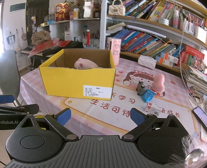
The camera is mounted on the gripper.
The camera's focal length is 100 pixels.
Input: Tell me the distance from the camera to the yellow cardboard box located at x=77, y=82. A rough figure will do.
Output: 28 cm
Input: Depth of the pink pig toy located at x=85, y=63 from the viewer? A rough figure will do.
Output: 36 cm
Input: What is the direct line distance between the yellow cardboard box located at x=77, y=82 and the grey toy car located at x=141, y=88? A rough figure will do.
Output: 22 cm
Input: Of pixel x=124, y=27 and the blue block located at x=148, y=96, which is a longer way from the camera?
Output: pixel x=124, y=27
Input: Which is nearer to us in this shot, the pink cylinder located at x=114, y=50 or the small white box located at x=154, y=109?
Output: the small white box
